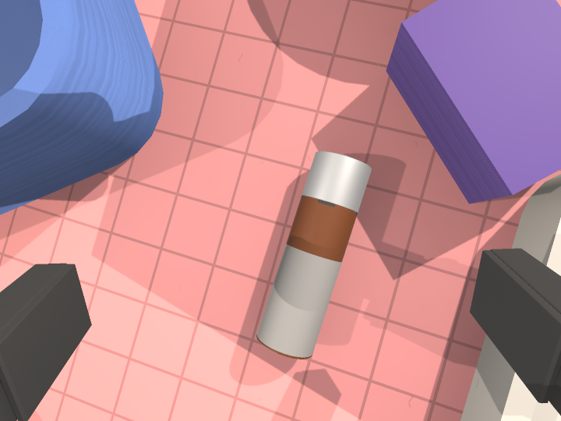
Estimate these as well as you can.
camera-to-pixel x=210, y=132 distance: 0.153 m
the block at pixel x=485, y=90 distance from lens: 0.106 m
range to pixel x=351, y=202: 0.126 m
viewer distance to pixel x=193, y=90: 0.156 m
closer: the battery at pixel x=313, y=254 or pixel x=101, y=263: the battery at pixel x=313, y=254
estimated 3D distance, the block at pixel x=485, y=90 to the battery at pixel x=313, y=254: 0.071 m
